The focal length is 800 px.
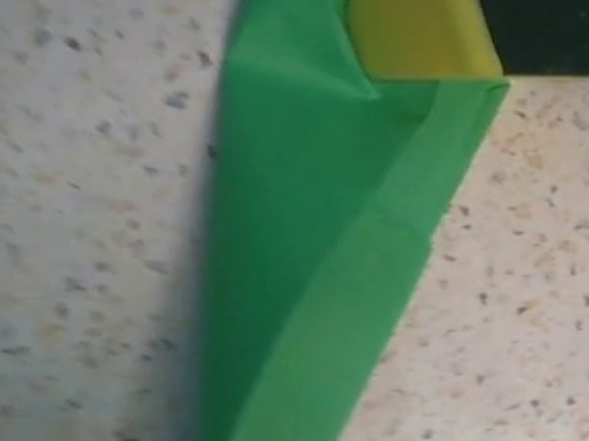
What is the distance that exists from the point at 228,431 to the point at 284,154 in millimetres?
54

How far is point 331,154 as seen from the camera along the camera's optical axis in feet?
0.523

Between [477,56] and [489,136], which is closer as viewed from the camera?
[477,56]

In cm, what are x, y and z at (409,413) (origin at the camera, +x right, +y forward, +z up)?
(2.3, 15.6, -3.9)

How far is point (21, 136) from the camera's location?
153 mm

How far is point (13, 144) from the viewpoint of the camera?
0.152m

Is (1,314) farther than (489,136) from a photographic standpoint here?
No

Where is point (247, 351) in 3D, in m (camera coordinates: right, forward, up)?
(-0.009, 0.149, -0.025)

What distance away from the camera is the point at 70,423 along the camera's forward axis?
144 millimetres

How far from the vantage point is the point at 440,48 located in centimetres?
13.7

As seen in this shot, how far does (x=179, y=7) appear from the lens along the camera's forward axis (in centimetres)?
16.3

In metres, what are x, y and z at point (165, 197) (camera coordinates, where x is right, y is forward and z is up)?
(-0.024, 0.155, 0.004)

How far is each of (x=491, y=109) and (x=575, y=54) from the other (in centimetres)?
4.7

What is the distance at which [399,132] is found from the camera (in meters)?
0.161

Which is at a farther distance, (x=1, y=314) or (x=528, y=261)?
(x=528, y=261)

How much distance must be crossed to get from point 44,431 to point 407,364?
2.72 inches

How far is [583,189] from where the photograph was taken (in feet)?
0.567

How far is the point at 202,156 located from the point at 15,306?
44 mm

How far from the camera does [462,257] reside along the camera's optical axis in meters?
0.164

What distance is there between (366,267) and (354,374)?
2.1cm

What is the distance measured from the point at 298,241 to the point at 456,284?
0.035 meters
